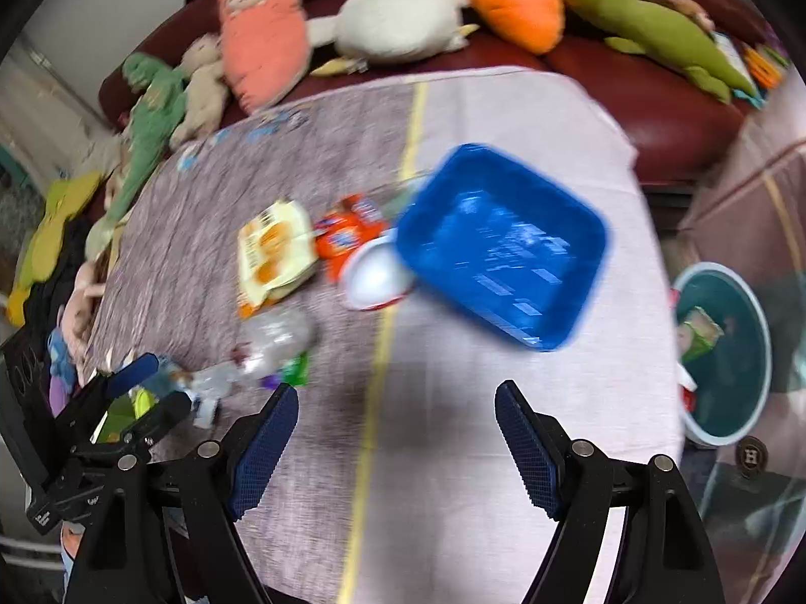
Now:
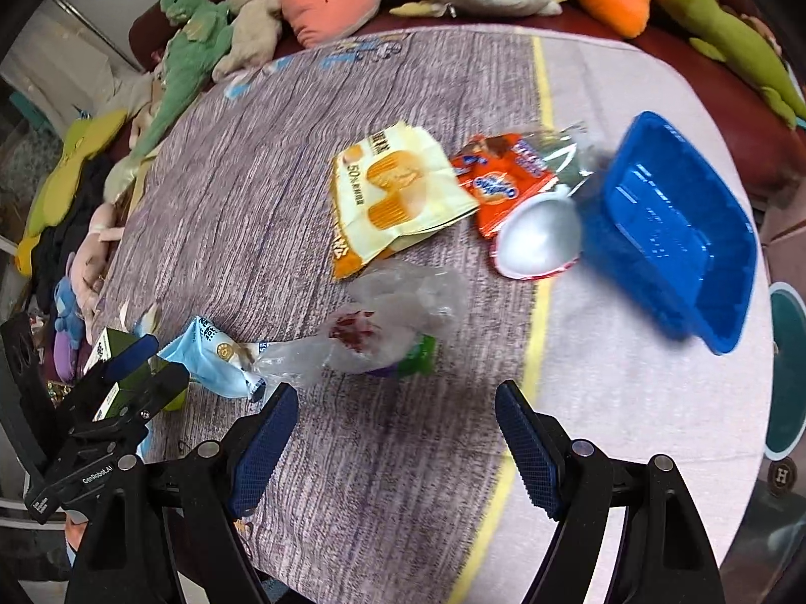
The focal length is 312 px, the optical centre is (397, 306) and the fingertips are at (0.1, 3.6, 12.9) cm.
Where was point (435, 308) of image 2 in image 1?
[281, 336]
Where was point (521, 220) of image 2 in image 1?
[362, 263]
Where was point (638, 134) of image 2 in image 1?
[449, 169]
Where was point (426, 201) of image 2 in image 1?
[286, 262]
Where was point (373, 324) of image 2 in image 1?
[251, 350]
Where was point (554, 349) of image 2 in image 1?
[398, 361]
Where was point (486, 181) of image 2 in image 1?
[337, 237]
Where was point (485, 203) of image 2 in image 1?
[334, 255]
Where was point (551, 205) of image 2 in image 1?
[386, 247]
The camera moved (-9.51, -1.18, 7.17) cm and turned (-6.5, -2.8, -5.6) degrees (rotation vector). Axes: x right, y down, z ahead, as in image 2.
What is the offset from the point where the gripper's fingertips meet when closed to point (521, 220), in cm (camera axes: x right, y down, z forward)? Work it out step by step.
Same point in image 1: (362, 263)
Lens distortion: too large to triangulate
Depth by eye: about 18.9 cm
Right of the camera: about 8.2 cm
Down from the camera: about -5.7 cm
From the fingertips = (right, down, depth) - fingertips = (8.2, -5.7, 18.9) - (0.1, 3.6, 12.9) = (8.1, -9.3, 6.0) cm
Would the fingertips close on that exact spot? no
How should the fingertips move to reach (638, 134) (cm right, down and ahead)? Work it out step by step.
Same point in image 1: (449, 169)
Lens distortion: too large to triangulate
Depth by eye: about 13.0 cm
Right of the camera: about 15.4 cm
Down from the camera: about -11.0 cm
From the fingertips = (right, down, depth) - fingertips = (15.4, -11.0, 13.0) - (0.1, 3.6, 12.9) = (15.3, -14.6, 0.1) cm
Would the fingertips close on that exact spot? no
